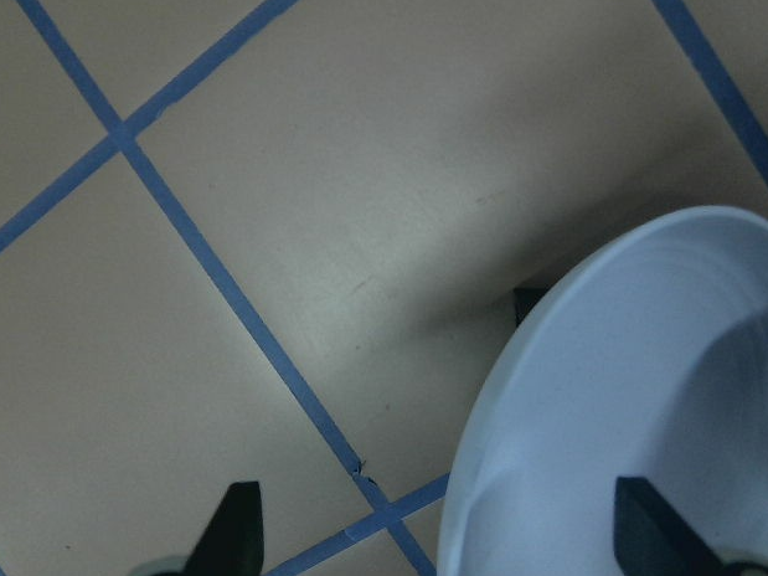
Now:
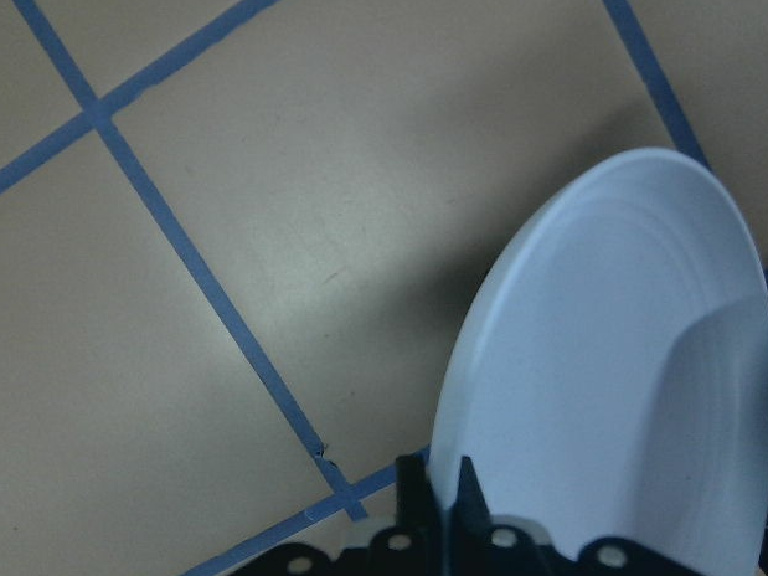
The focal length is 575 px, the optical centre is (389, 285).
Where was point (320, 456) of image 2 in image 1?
[358, 473]
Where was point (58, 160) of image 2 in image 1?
[88, 184]
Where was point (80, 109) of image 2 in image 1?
[106, 133]
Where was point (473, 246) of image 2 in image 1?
[506, 246]
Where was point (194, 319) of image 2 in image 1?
[224, 336]
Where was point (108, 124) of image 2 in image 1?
[133, 146]
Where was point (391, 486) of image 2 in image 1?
[432, 504]
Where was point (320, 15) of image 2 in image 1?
[333, 17]
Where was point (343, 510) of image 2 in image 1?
[384, 530]
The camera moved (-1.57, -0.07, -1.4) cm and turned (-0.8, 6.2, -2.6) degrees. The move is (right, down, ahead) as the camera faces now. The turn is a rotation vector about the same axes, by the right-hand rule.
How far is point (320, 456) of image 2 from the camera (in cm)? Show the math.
In image 1: (358, 473)
Lens distortion: small
With the camera's turn undone = (358, 473) rotated by (0.8, -6.2, 2.6) degrees = (287, 463)
Shift in x = 287 - 320 = -33 px
Pixels from centre = 287 - 389 = -102 px
Depth = (focal length · move right - pixels from centre · move ahead) / shift = (575 · (-1.57) - (-102) · (-1.4)) / (-33) = (-902.75 - 142.8) / (-33) = -1045.55 / (-33) = 31.7 cm
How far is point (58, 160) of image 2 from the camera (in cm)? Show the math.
In image 1: (88, 184)
Lens distortion: small
With the camera's turn undone = (88, 184) rotated by (0.8, -6.2, 2.6) degrees = (8, 153)
Shift in x = 8 - 58 = -50 px
Pixels from centre = 8 - 389 = -381 px
Depth = (focal length · move right - pixels from centre · move ahead) / shift = (575 · (-1.57) - (-381) · (-1.4)) / (-50) = (-902.75 - 533.4) / (-50) = -1436.15 / (-50) = 28.7 cm
